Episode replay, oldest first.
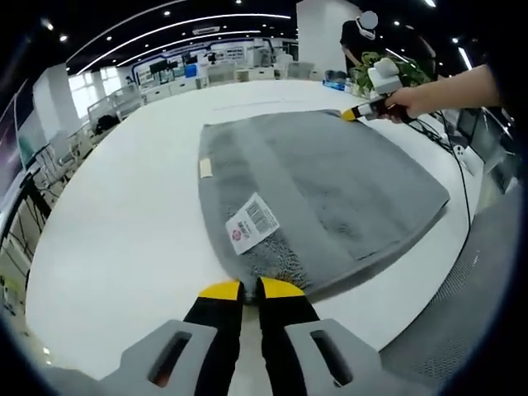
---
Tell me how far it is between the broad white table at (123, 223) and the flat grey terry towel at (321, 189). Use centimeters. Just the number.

23.9

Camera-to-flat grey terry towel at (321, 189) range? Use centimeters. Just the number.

17.9

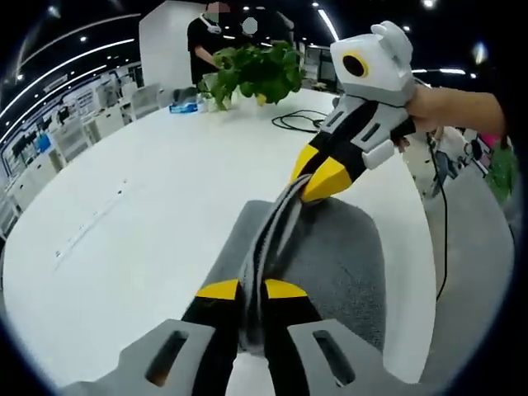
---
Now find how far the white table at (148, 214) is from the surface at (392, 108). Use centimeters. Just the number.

34.7

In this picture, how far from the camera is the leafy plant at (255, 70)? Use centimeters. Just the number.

44.3

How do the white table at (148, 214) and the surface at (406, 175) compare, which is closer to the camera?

white table at (148, 214)

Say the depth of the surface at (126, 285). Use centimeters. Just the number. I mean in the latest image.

15.2

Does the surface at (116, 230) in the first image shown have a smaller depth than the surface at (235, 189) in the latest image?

yes

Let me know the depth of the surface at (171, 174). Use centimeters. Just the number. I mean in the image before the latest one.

22.8

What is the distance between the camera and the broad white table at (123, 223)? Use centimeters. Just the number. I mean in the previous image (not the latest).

16.5

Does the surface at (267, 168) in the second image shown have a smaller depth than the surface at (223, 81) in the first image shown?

yes

